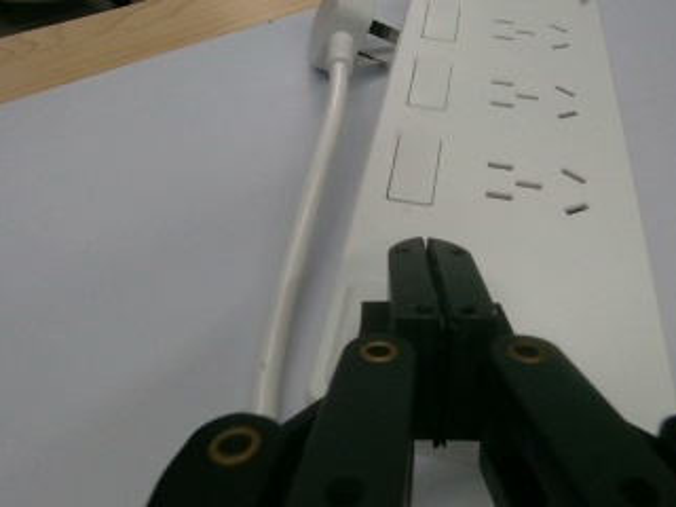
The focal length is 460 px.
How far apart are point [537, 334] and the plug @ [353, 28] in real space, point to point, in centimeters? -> 14.8 cm
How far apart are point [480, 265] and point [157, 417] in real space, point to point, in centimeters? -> 9.5 cm
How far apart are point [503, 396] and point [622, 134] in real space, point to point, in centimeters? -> 12.8 cm
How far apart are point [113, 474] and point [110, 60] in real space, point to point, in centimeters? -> 22.0 cm
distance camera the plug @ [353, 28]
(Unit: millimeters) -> 188 mm
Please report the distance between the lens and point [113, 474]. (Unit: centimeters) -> 12.0 cm
